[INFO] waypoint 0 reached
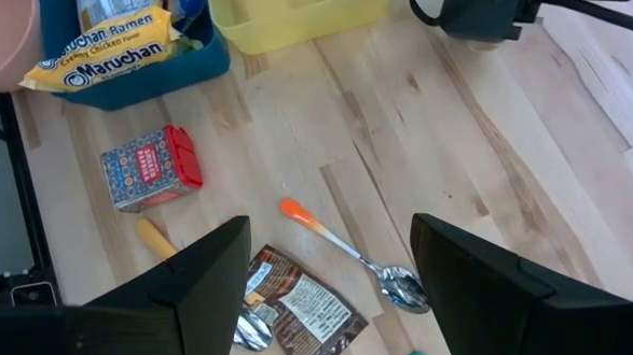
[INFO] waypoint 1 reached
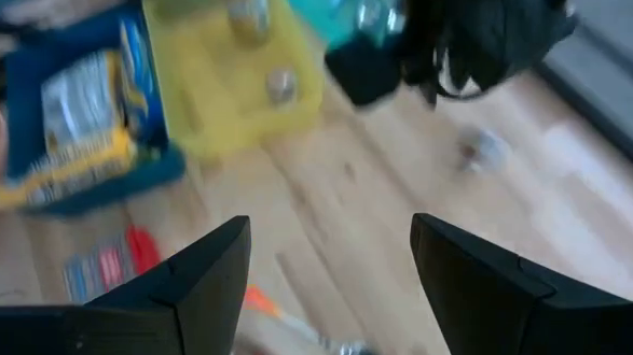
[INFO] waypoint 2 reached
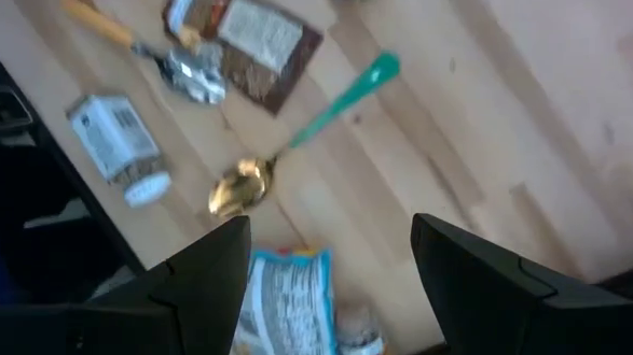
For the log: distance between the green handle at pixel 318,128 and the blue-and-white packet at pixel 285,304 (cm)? About 14.9 cm, straight-line.
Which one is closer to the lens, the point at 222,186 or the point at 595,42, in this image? It's the point at 595,42.
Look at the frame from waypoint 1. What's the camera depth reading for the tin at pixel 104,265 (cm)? The tin at pixel 104,265 sits about 35.8 cm away.
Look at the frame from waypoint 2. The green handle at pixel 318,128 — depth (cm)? Approximately 29.4 cm.
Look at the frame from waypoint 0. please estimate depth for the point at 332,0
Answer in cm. The camera is 34.9 cm from the point at 332,0.
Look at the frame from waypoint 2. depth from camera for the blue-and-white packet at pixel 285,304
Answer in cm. I'd say 28.8 cm.
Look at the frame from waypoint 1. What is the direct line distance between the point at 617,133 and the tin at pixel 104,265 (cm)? ~59.1 cm
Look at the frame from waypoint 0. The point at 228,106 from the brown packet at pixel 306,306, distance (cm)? I get 22.9 cm.
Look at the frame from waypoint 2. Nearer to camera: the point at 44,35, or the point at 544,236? Looks like the point at 544,236.
